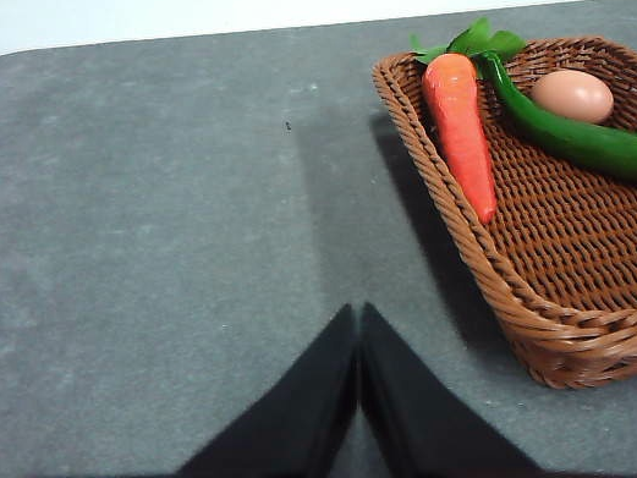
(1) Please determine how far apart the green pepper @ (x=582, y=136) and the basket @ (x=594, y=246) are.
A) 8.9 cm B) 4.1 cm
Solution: A) 8.9 cm
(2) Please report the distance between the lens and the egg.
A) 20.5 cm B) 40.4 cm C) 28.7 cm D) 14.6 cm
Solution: B) 40.4 cm
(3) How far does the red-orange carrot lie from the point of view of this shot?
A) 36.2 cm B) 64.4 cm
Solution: A) 36.2 cm
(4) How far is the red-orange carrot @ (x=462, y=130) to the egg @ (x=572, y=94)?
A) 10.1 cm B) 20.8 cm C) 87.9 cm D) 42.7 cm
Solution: A) 10.1 cm
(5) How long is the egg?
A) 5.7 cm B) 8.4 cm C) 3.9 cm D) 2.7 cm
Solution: A) 5.7 cm
